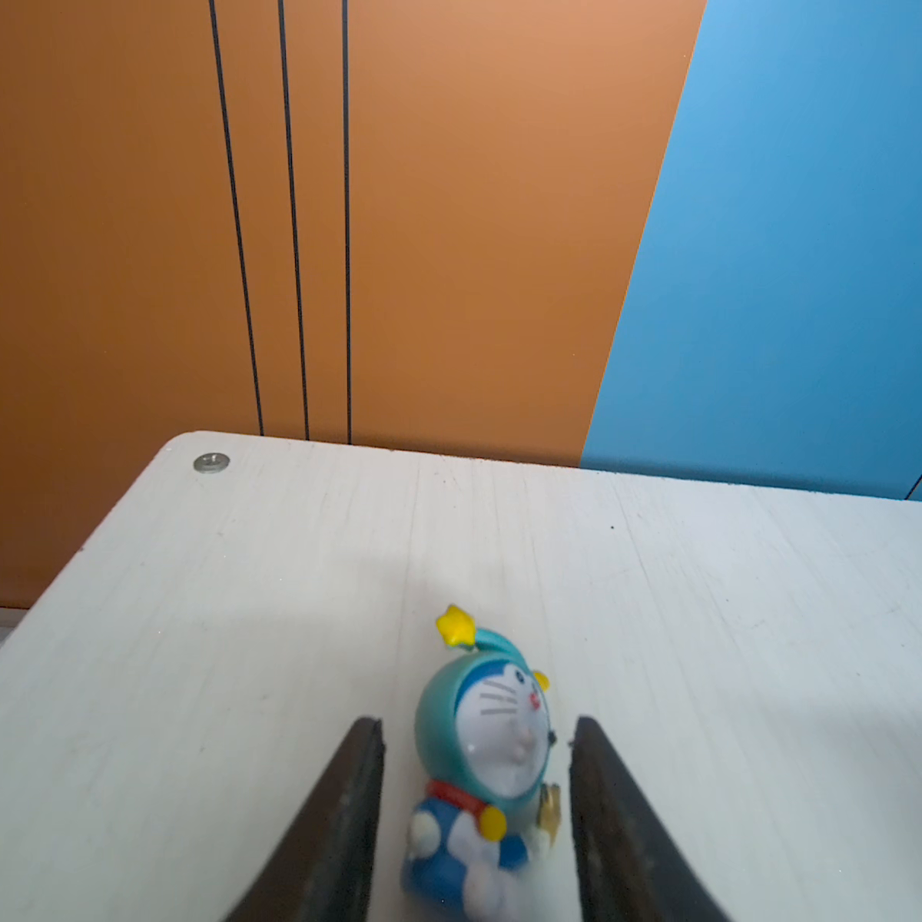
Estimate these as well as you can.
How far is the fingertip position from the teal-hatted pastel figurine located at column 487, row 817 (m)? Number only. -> 0.011
